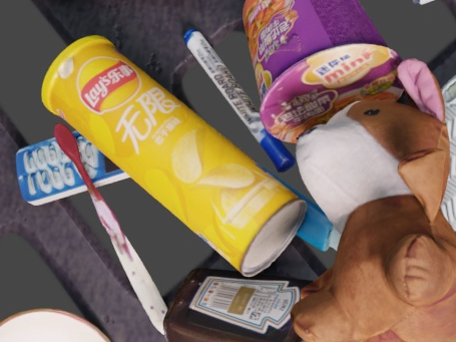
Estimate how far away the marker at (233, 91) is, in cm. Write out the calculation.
Opposite edges: (187, 30), (289, 169)
Real size across the view ~ 13.6 cm
Apparent size = sqrt((289 - 187)**2 + (169 - 30)**2) = 172 px
Focal length ~ 920 px
Depth = focal length * real size / apparent size = 920 * 13.6 / 172 = 72.7 cm
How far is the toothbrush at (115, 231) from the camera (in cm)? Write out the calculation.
Opposite edges: (55, 124), (164, 328)
Real size across the view ~ 17.9 cm
Apparent size = sqrt((164 - 55)**2 + (328 - 124)**2) = 231 px
Depth = focal length * real size / apparent size = 920 * 17.9 / 231 = 71.3 cm
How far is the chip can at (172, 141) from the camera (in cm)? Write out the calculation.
Opposite edges: (59, 56), (286, 248)
Real size across the view ~ 22.0 cm
Apparent size = sqrt((286 - 59)**2 + (248 - 56)**2) = 297 px
Depth = focal length * real size / apparent size = 920 * 22.0 / 297 = 68.1 cm
